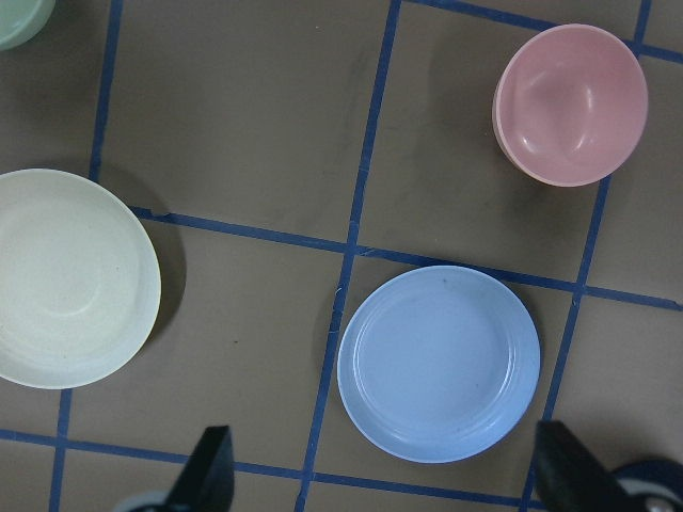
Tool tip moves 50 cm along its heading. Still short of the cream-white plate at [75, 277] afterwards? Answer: Nope.
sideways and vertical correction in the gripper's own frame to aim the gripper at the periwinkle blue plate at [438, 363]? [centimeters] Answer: 8.3 right and 9.0 down
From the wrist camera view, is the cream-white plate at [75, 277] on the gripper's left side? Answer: Yep.
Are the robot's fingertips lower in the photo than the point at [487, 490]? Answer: Nope.
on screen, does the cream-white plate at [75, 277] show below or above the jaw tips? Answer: Above.
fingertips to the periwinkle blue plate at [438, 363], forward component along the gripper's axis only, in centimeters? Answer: 33.9
